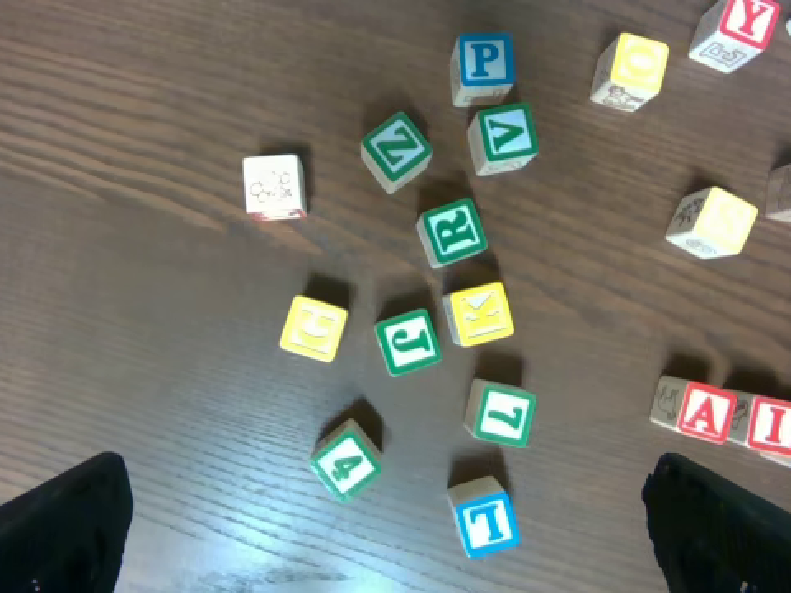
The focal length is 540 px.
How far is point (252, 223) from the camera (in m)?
0.319
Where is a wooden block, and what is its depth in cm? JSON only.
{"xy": [345, 458], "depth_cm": 28.7}
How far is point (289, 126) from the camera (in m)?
0.322
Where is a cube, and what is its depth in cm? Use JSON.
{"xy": [482, 504], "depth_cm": 28.9}
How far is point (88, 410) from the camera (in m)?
0.313
